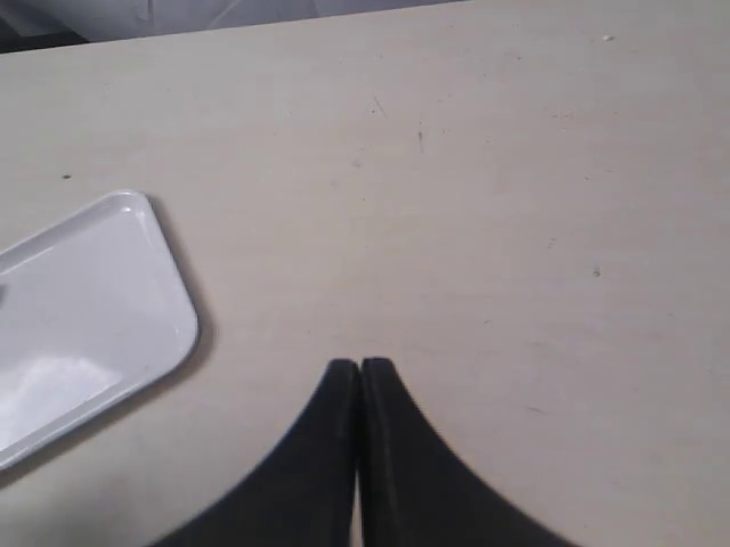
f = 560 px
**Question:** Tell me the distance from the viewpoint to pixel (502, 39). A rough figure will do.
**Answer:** about 21 inches

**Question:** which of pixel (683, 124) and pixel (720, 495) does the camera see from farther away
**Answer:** pixel (683, 124)

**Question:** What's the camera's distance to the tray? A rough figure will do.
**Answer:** about 18 inches

